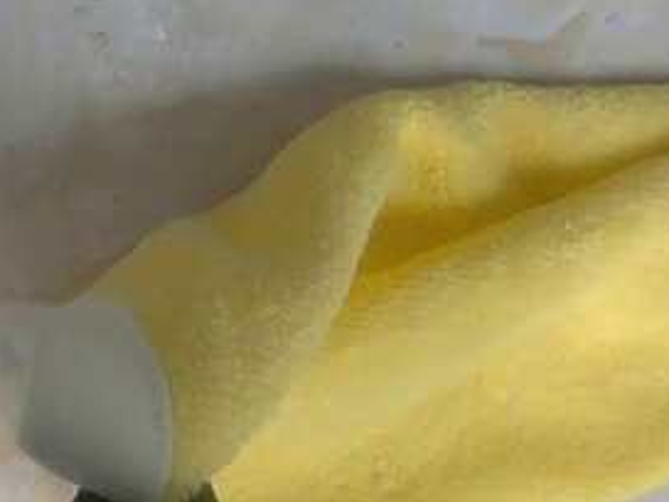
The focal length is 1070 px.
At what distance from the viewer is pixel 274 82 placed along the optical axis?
0.198 meters

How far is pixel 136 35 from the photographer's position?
0.595 ft

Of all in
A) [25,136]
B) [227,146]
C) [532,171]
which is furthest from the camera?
[532,171]

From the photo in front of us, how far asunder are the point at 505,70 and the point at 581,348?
2.36 inches

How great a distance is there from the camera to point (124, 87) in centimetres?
18.3

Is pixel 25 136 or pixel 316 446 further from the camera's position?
pixel 316 446

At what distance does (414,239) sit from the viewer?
0.210 metres

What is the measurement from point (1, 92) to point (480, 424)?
119mm

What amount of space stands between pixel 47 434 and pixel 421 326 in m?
0.090

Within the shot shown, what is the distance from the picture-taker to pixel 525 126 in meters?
0.218

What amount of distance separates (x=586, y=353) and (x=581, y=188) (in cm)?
3.5

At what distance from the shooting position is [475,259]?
0.207 m

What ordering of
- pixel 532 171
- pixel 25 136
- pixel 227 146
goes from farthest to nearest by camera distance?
pixel 532 171, pixel 227 146, pixel 25 136

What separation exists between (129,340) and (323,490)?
8.6 centimetres

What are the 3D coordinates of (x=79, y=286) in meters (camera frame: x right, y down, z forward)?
(-0.046, 0.006, 0.188)

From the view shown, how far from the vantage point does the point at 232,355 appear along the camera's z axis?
0.469 feet

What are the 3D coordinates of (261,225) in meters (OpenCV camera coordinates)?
(-0.013, -0.004, 0.180)

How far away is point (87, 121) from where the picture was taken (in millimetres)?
181

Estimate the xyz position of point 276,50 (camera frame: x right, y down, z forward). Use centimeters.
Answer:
(-1.1, -3.6, 19.7)

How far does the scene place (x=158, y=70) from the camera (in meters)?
0.185

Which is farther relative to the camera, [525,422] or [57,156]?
[525,422]

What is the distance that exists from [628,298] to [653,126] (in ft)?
0.118

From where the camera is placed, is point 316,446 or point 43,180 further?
point 316,446
